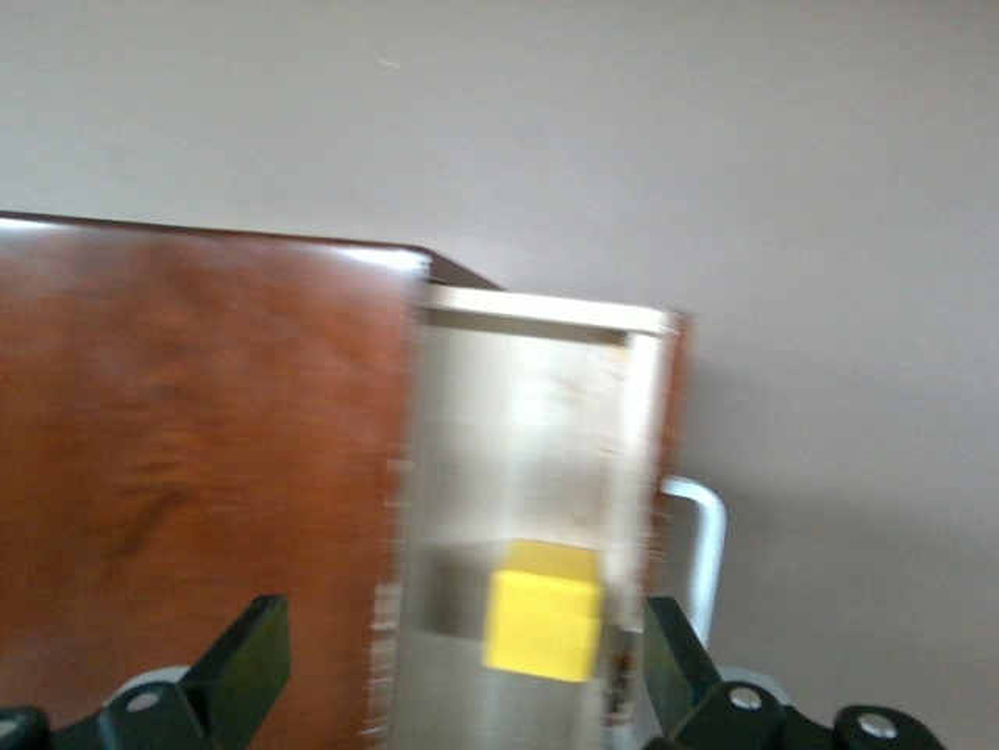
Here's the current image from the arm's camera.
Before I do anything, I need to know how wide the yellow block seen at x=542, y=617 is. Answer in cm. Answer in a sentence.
I'd estimate 5.0 cm.
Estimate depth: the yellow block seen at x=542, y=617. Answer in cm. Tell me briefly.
Approximately 27.1 cm.
